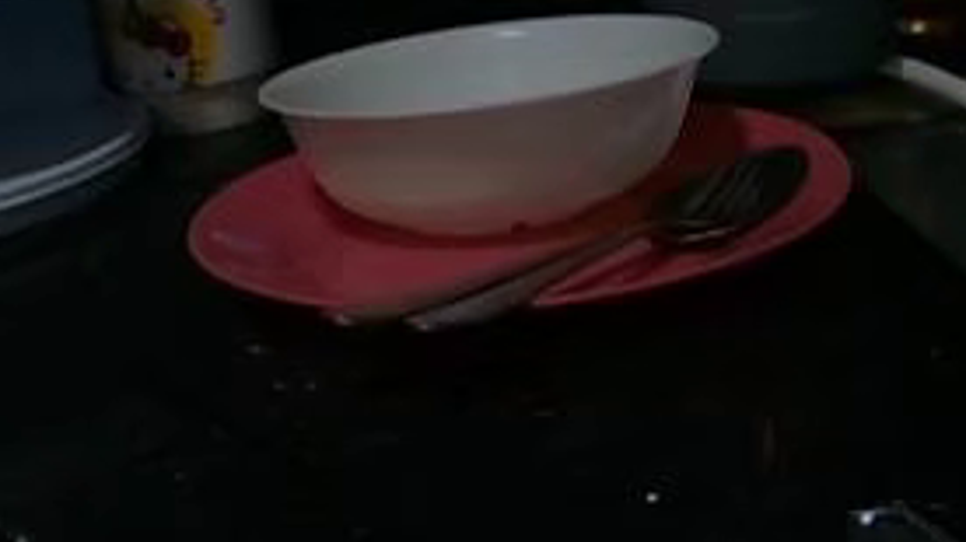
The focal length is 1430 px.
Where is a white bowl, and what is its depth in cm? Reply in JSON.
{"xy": [509, 124], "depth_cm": 43.0}
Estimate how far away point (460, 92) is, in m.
0.554
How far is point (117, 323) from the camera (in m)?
0.459
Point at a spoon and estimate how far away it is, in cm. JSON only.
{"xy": [712, 204], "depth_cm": 45.2}
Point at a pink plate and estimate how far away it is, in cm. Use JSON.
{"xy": [267, 236], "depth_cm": 49.4}
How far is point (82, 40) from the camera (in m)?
0.640
